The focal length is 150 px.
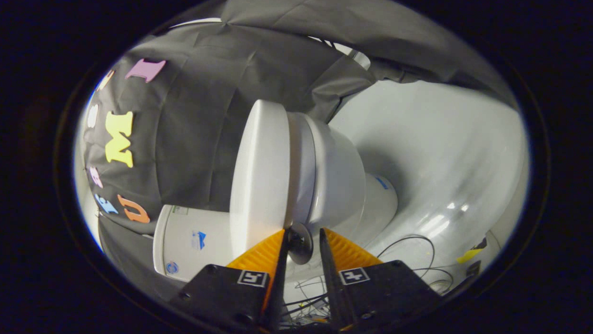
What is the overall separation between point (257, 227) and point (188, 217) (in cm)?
54.2

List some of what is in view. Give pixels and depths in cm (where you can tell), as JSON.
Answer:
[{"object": "seat", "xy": [301, 162]}, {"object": "glossy white floor", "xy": [447, 162]}, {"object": "yellow tape strip", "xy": [468, 256]}, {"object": "bowl", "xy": [340, 181]}, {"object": "black cloth wall", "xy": [200, 115]}, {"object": "tank", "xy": [190, 238], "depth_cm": 37.6}]

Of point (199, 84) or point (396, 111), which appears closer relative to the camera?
point (396, 111)

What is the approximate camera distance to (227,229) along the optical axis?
48.4 cm

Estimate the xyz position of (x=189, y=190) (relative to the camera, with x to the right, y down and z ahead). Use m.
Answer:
(-0.766, 0.184, 0.880)

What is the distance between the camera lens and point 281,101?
661mm

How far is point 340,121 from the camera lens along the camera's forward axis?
606 mm

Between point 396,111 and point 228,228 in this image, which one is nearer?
point 396,111

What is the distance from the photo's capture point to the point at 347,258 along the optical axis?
0.242 feet

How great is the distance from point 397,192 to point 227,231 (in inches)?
21.92

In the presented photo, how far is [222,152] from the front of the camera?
842 millimetres

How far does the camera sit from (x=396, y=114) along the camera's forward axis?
332 mm

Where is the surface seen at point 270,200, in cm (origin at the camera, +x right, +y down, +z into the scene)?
(-2.1, 3.1, 12.1)

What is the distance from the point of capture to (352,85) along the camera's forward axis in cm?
48.5

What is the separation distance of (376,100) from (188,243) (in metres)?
0.846

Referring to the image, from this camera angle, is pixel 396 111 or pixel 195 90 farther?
pixel 195 90

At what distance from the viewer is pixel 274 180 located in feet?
0.406

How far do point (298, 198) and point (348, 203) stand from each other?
53mm
